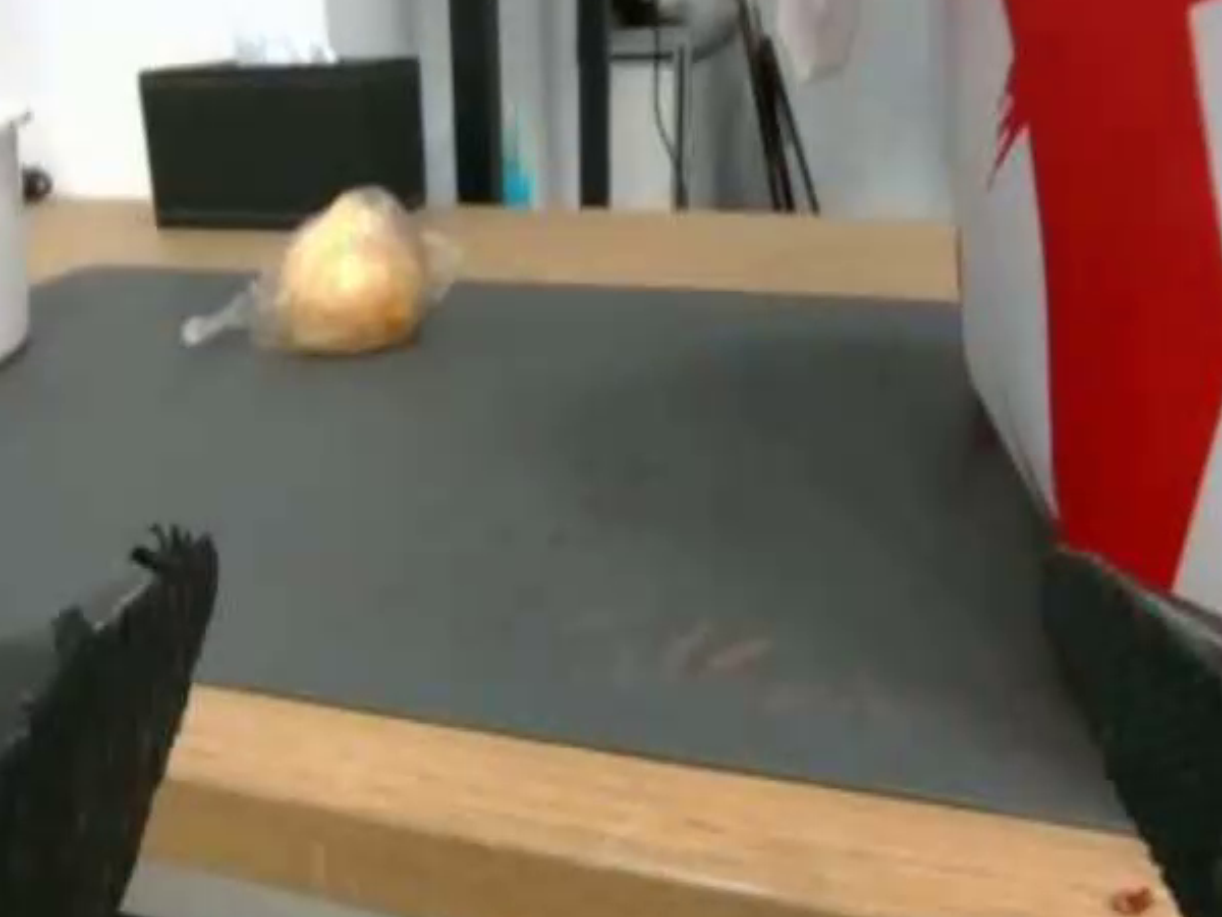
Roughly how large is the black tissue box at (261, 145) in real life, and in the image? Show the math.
Actual size ~ 22.8 cm
Endpoints: (147, 149), (421, 140)
Apparent size = sqrt((421 - 147)**2 + (149 - 140)**2) = 274 px
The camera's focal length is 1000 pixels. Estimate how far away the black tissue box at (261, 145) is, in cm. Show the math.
Distance = focal length * actual size / apparent size = 1000 * 22.8 / 274 = 83.2 cm
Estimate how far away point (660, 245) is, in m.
0.738
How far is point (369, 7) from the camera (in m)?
0.969
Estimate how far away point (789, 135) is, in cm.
284.9
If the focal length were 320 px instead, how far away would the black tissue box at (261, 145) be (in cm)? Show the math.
Distance = focal length * actual size / apparent size = 320 * 22.8 / 274 = 26.6 cm
